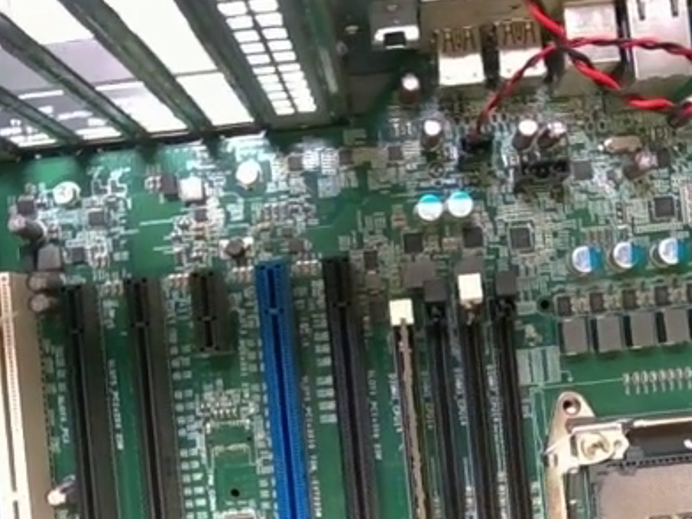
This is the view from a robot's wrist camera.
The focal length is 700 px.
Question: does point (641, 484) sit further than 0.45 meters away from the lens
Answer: nope

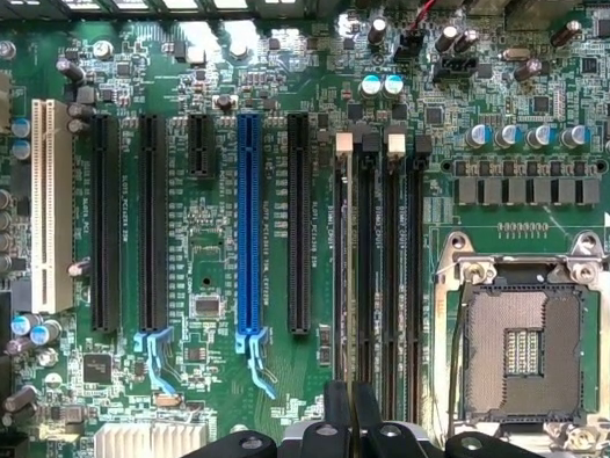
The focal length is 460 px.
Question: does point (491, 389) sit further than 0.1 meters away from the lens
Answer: yep

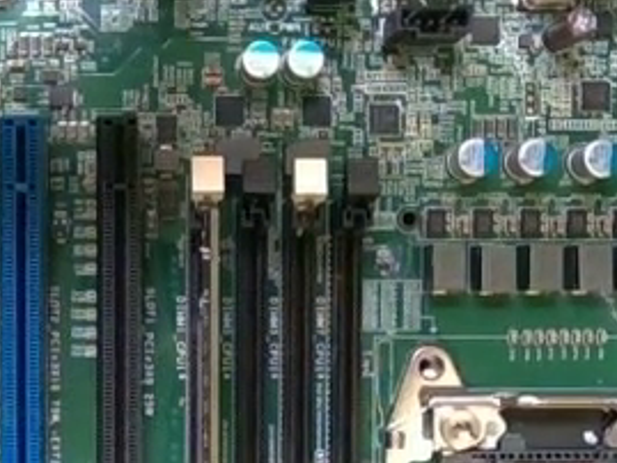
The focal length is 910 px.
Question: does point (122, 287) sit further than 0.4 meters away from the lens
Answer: nope

